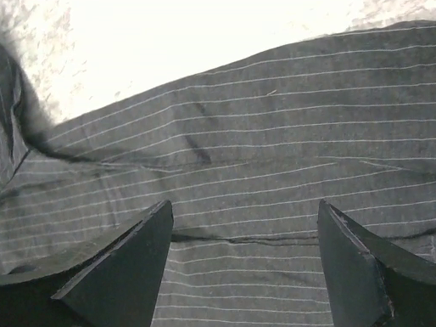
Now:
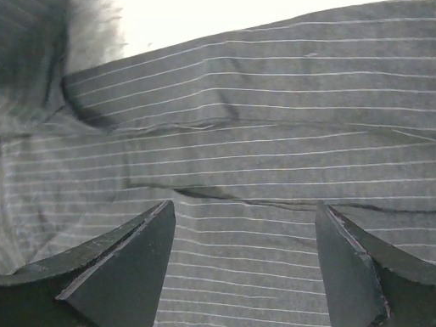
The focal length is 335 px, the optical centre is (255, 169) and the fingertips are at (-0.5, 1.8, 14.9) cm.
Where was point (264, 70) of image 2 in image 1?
[228, 112]
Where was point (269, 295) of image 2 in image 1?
out of view
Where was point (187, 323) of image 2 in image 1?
out of view
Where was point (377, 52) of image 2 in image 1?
[336, 84]
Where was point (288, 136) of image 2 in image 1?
[261, 173]
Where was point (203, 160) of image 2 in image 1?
[183, 202]
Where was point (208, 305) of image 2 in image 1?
out of view
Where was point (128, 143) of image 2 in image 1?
[109, 192]
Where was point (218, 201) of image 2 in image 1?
[202, 243]
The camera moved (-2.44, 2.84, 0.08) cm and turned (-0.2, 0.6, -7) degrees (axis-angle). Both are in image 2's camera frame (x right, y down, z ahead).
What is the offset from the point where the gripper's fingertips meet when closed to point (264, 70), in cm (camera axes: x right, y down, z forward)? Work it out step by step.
Same point in image 1: (228, 112)
Lens distortion: small
With the camera's turn undone = (228, 112) rotated by (0.2, -0.6, 7) degrees = (232, 108)
Shift in y = 108 - 70 = 38 px
Pixels from centre = 108 - 169 = -61 px
Depth = (focal length * move down - pixels from centre * move ahead) / shift = (335 * 2.84 - (-61) * 0.08) / 38 = (951.4 - (-4.88)) / 38 = 956.28 / 38 = 25.2 cm
Right of the camera = (x - centre x) * depth / focal length = (264 - 255) * 25.2 / 335 = 0.7 cm
Down from the camera = (y - centre y) * depth / focal length = (70 - 169) * 25.2 / 335 = -7.4 cm
From the fingertips = (right, down, depth) - fingertips = (0.7, -7.4, 25.2) - (-0.5, 1.8, 14.9) = (1.2, -9.2, 10.3) cm
Between the fingers? no
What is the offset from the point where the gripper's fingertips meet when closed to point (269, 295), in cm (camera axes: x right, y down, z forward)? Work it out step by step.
Same point in image 1: out of view, so can't triangulate
Depth ~ 28.4 cm
Right of the camera = (x - centre x) * depth / focal length = (269 - 255) * 28.4 / 335 = 1.2 cm
Down from the camera = (y - centre y) * depth / focal length = (295 - 169) * 28.4 / 335 = 10.7 cm
From the fingertips = (right, down, depth) - fingertips = (1.2, 10.7, 28.4) - (-0.5, 1.8, 14.9) = (1.7, 8.9, 13.5) cm
Between the fingers? no
